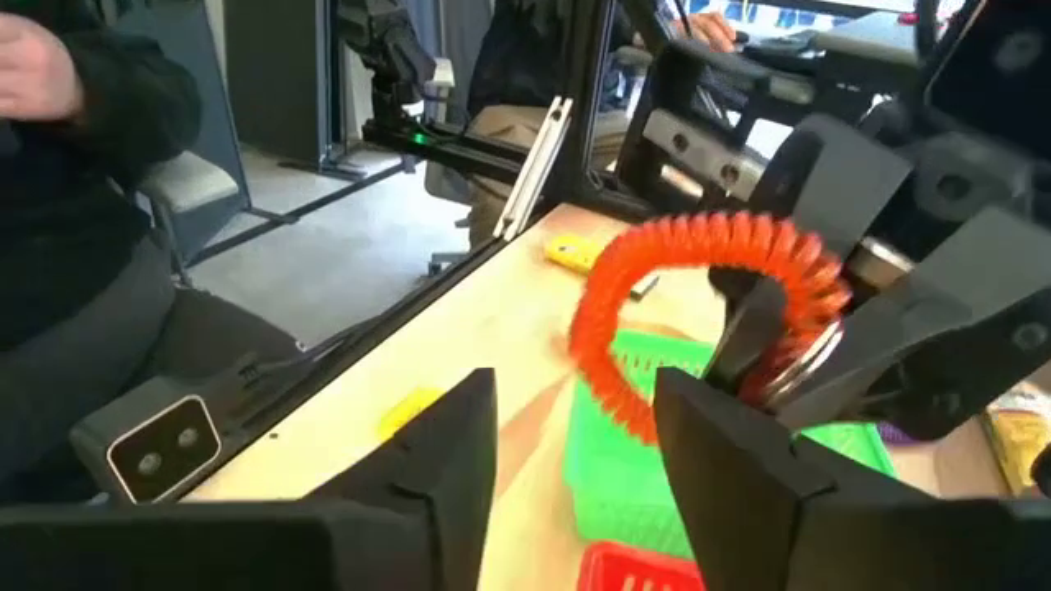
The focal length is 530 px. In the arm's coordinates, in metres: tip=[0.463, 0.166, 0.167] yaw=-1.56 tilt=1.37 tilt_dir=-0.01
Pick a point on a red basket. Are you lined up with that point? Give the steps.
Red basket: at (618, 567)
Where the gripper would land, going straight down: below the image
Offset right in the image ≈ 0.029 m
Offset up in the image ≈ 0.033 m
Image right, in the arm's axes = (cos(yaw), sin(yaw)) = (cos(-1.56), sin(-1.56)) = (0.011, -1.000)
Image up, in the arm's axes = (-sin(yaw), cos(yaw)) = (1.000, 0.011)
Move = offset right × image right + offset up × image up = 0.029 × (0.011, -1.000) + 0.033 × (1.000, 0.011) = (0.033, -0.029) m
Goal = tip + move = (0.463, 0.166) + (0.033, -0.029) = (0.496, 0.137) m
Length of the move = √(0.033² + (-0.029)²) = 0.044 m
Lined up (within 0.02 m)? 0.044 ≥ 0.02, so no
